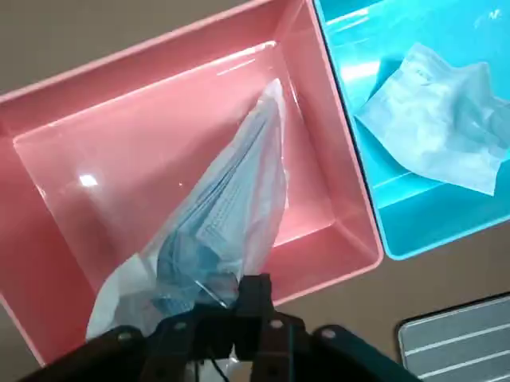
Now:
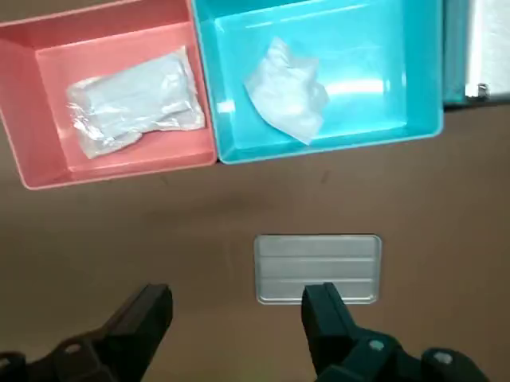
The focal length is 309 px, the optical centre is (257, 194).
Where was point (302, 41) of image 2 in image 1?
[432, 43]
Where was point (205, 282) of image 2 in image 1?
out of view
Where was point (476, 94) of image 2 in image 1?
out of view
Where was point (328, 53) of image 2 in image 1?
[471, 53]
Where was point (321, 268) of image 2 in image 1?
[490, 345]
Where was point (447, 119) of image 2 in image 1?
out of view
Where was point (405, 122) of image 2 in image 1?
out of view
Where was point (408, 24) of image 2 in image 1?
out of view
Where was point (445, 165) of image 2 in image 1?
out of view
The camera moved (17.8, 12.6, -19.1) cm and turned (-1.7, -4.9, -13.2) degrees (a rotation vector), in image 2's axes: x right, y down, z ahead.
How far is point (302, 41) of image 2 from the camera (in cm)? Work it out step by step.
In image 1: (432, 43)
Lens distortion: small
With the camera's turn undone = (432, 43) rotated by (1.7, 4.9, 13.2) degrees = (505, 73)
Parallax in x = 505 − 302 = 203 px
Pixels from centre = 505 − 257 = 248 px
Depth = (focal length × move right − pixels from centre × move ahead) ÷ parallax = (309 × 17.8 − 248 × (-19.1)) ÷ 203 = (5500.2 − (-4736.8)) ÷ 203 = 10237 ÷ 203 = 50.4 cm
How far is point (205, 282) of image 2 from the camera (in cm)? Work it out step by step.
In image 1: out of view, so can't triangulate
Estimated depth ≈ 61.7 cm
